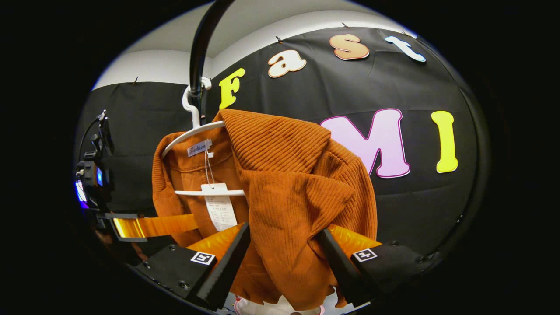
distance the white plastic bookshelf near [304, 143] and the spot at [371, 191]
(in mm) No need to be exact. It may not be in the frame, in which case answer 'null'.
null
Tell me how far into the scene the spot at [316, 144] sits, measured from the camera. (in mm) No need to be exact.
119 millimetres
